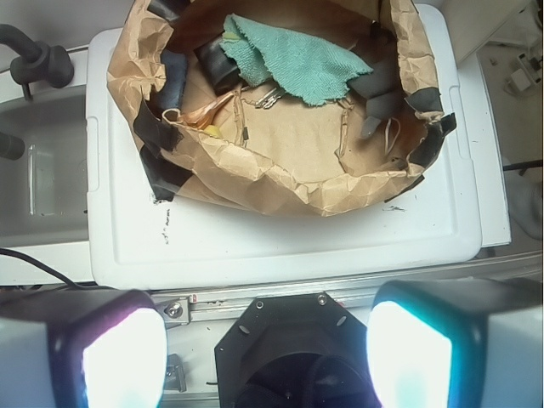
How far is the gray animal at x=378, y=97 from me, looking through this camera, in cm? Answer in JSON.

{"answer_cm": 26.5}

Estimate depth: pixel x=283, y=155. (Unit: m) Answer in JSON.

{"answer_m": 0.299}

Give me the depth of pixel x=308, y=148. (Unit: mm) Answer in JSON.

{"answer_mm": 299}

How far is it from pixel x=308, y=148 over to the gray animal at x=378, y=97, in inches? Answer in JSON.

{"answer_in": 3.3}

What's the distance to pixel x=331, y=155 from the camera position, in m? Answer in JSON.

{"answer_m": 0.298}

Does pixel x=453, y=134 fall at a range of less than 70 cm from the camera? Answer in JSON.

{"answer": true}

